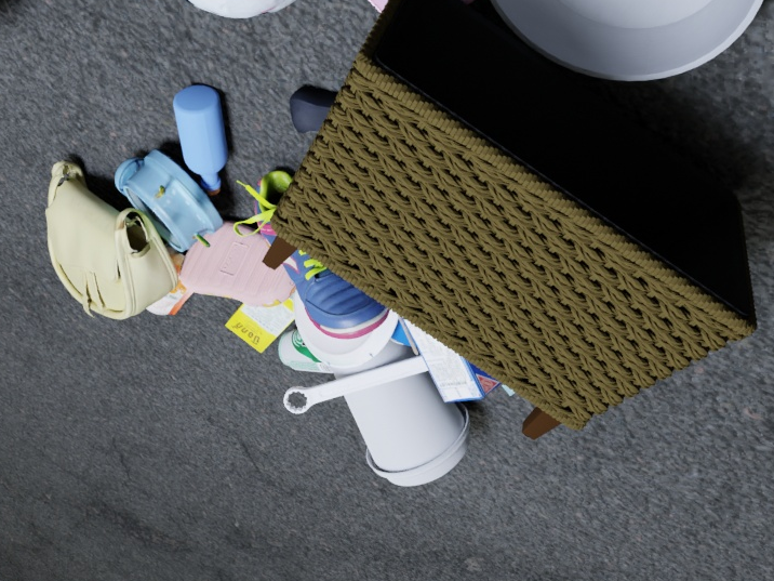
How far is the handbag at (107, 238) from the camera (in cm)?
120.9
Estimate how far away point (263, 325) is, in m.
1.23
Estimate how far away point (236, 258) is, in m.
1.10
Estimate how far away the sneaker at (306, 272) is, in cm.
97.6
